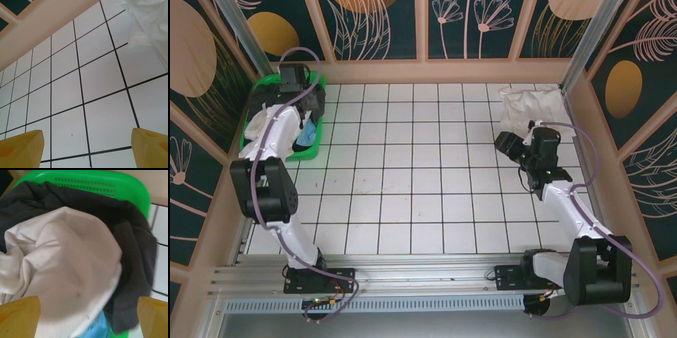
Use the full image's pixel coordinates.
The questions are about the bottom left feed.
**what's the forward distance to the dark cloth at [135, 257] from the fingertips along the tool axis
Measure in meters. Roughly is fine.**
around 0.07 meters

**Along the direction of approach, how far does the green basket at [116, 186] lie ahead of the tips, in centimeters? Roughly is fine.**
around 23 centimeters

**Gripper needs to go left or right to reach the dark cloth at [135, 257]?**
right

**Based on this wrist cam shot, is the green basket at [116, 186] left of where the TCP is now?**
no

